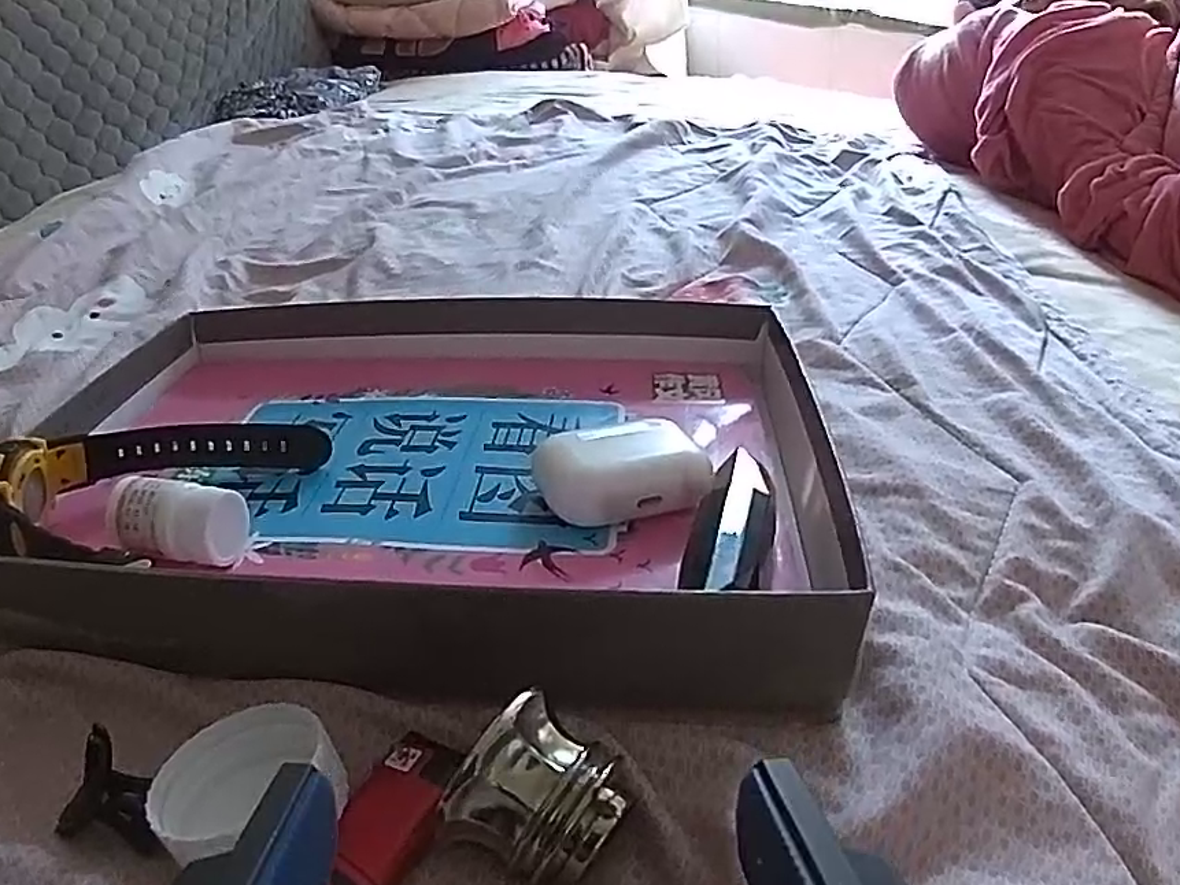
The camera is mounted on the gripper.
hey, in this photo is the white earbud case @ column 621, row 470 on the left or right side of the white pill bottle?
right
To be placed on the shallow grey box @ column 415, row 625, does the metal knob have to go down or up in the frame?
up
The white lid stays put; if you carried the white earbud case @ column 621, row 470 there, would you move it right or left across the image?
left
To get to the metal knob in this view, which way must the black hair clip slide, left or right?
right
Taking the white earbud case @ column 621, row 470 as the fixed target, in which direction, right or left, must the shallow grey box @ column 415, row 625 travel within the frame?
right
Does sliding the metal knob across to the white earbud case @ column 621, row 470 bring it closer to the camera or take it farther from the camera?
farther
In the photo, compared with the white earbud case @ column 621, row 470, is the white lid down or up?
down
